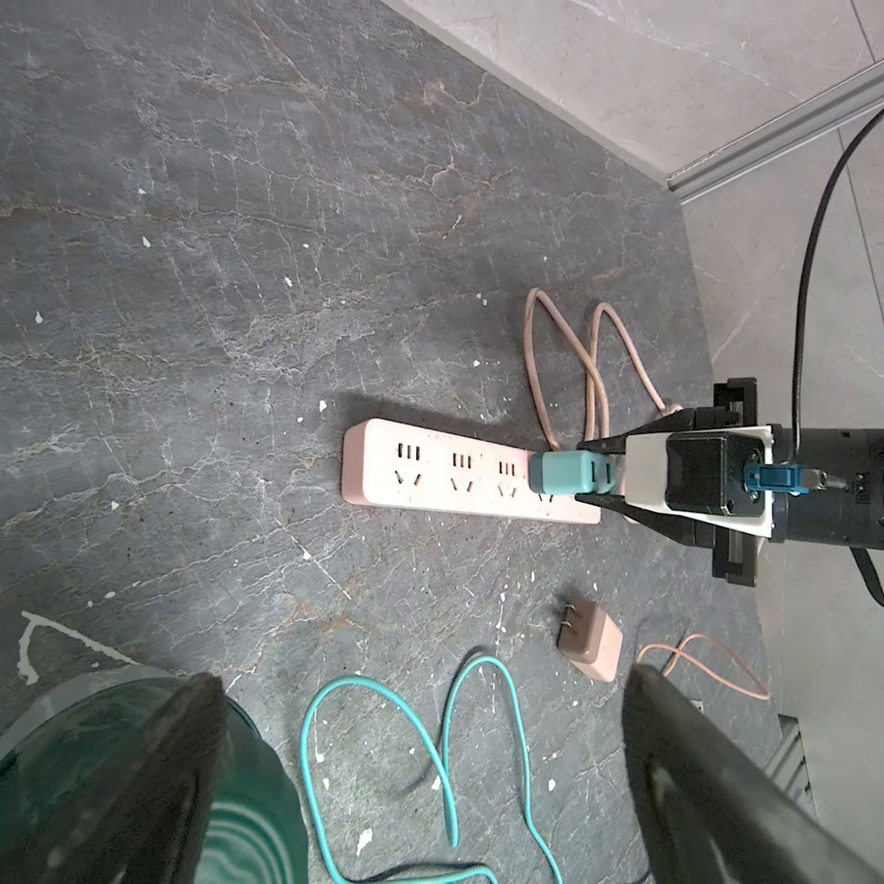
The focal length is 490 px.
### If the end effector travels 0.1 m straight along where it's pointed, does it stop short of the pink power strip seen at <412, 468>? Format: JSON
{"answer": true}

